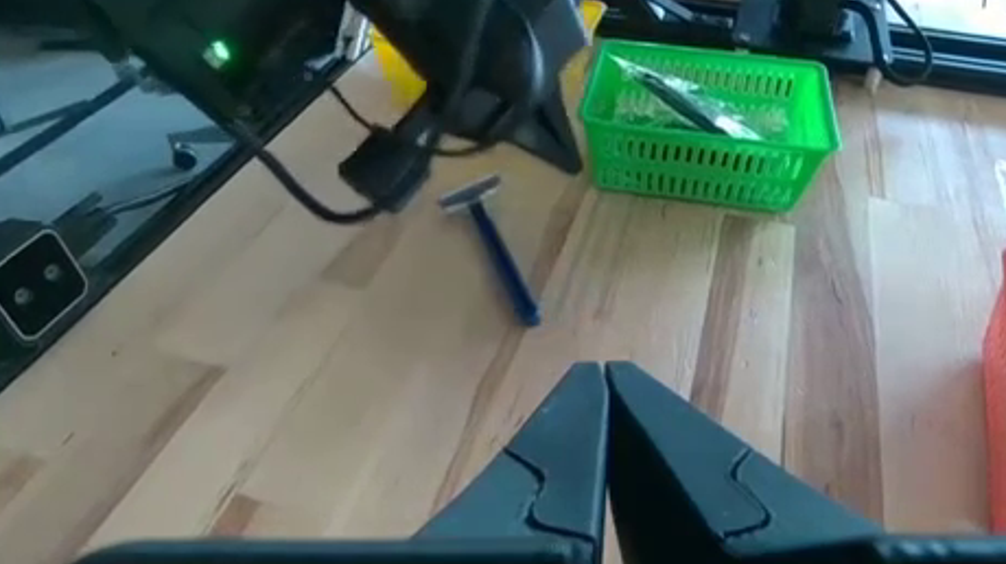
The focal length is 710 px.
How wide is the green basket, so I know how far to open the claw?
Options: 3 inches | 6 inches
Answer: 6 inches
How far from the camera would you say the green basket is?
Options: 10 inches | 17 inches | 30 inches | 52 inches
Answer: 17 inches
